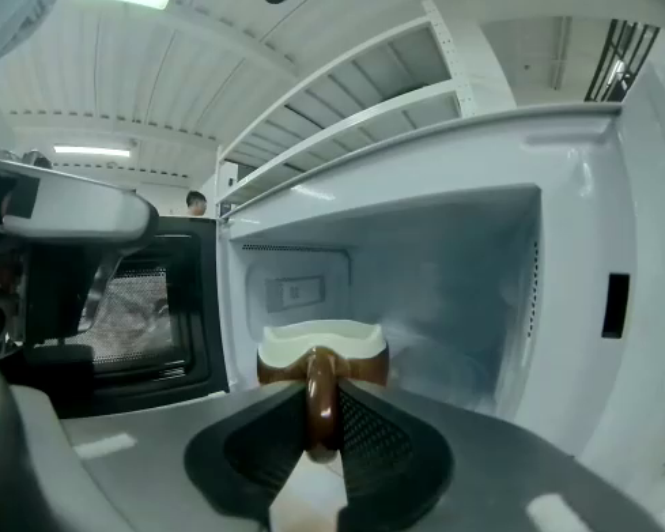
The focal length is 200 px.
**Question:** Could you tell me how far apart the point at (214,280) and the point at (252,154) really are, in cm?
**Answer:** 182.5

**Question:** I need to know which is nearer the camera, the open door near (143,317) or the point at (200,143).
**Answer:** open door near (143,317)

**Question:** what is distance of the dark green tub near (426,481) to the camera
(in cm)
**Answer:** no dark green tub visible

